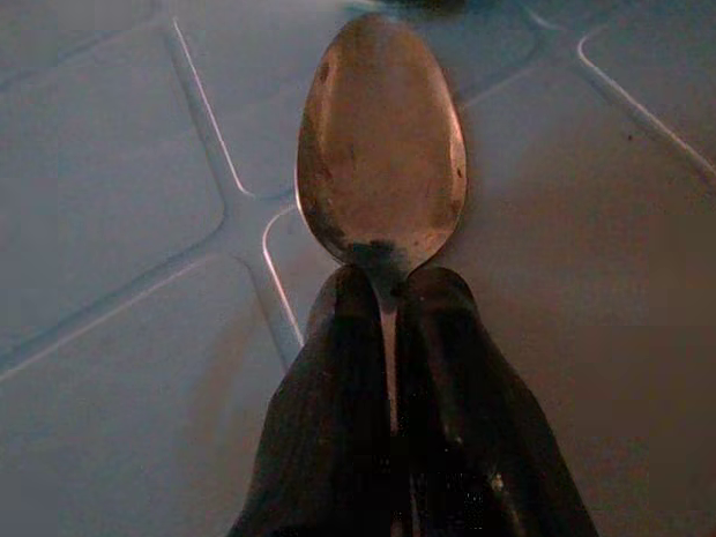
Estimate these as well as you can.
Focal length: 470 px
what is distance of the surface at 139,191 to the camera
(Unit: mm) Number only.
125
How far are the surface at 102,15 and the surface at 180,28 from each other? (Unit: mm) Number only.
30
Looking at this photo, would you say the surface at 180,28 is nearer to the camera than the surface at 290,307? (Y/N)
N
